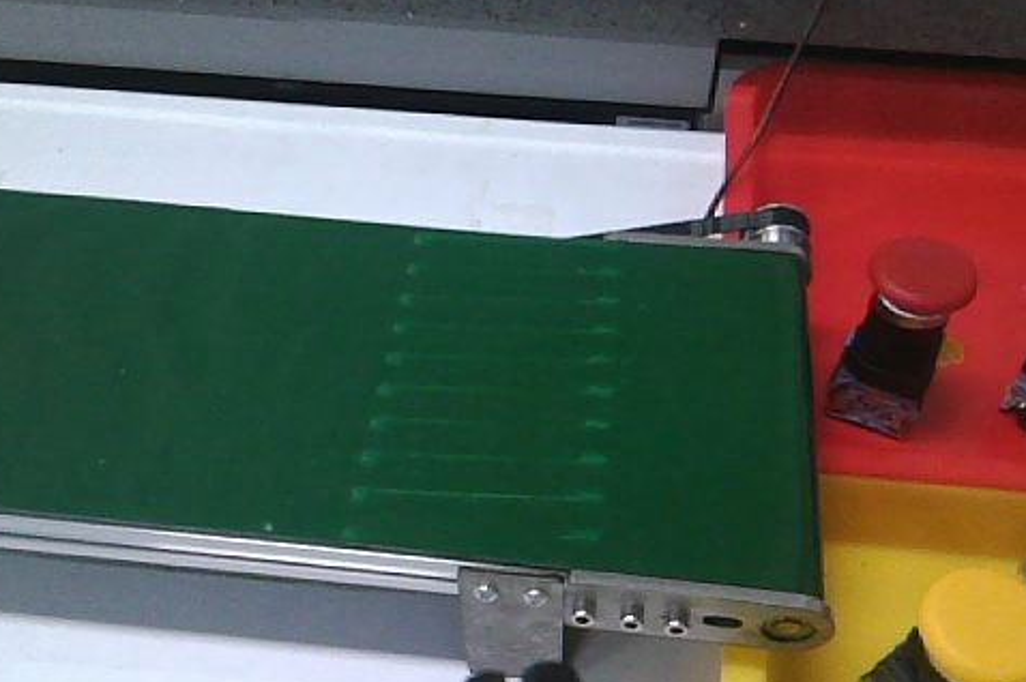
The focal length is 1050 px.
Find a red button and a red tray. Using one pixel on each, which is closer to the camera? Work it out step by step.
Red button: at (926, 275), depth ≈ 37.7 cm
Red tray: at (1024, 168), depth ≈ 52.5 cm
Comparison: 37.7 < 52.5
Closer: red button
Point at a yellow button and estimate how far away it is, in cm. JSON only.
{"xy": [986, 627], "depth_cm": 29.5}
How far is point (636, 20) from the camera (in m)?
0.504
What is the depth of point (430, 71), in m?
0.563
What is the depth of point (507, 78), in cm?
55.8
